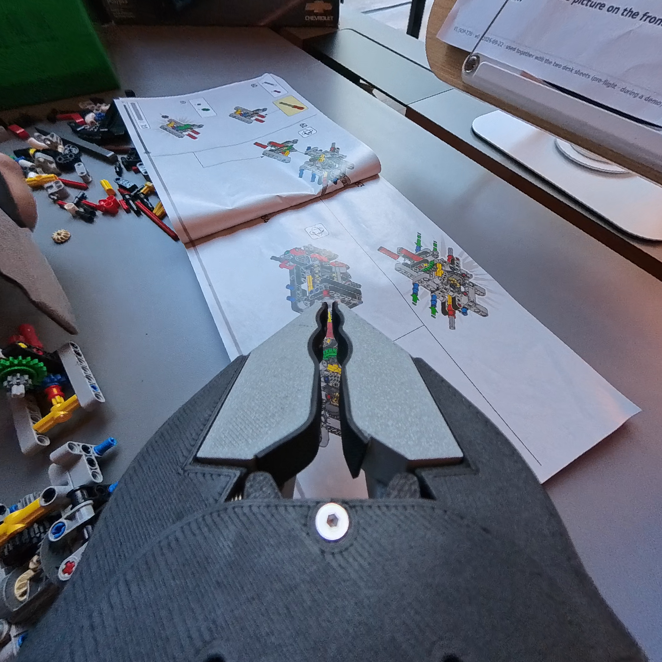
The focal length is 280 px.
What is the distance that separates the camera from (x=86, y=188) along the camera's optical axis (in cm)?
26.3

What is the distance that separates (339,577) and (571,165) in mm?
392

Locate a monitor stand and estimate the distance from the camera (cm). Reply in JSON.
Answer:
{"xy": [573, 161], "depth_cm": 28.0}

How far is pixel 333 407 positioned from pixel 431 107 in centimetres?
38.6

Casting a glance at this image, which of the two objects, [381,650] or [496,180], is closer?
[381,650]

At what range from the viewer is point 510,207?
9.93 inches

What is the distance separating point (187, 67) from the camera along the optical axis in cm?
39.1

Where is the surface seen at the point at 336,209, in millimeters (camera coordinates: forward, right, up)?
(246, 5, 108)

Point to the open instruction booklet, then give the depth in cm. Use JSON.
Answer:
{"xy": [250, 279], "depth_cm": 21.0}

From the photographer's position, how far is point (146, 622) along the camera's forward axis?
39mm

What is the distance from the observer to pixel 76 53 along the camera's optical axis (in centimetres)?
31.9

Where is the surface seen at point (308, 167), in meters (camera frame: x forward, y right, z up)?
(0.263, -0.022, 0.155)

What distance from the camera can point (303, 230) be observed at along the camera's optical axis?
0.234 meters

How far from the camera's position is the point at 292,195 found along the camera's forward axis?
0.794ft

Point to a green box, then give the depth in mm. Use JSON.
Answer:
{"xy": [53, 46], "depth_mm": 307}

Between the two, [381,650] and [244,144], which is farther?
[244,144]

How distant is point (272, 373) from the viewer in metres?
0.088

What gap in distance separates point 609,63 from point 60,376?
40.1 cm

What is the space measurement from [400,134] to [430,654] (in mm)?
386

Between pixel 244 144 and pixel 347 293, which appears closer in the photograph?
pixel 347 293
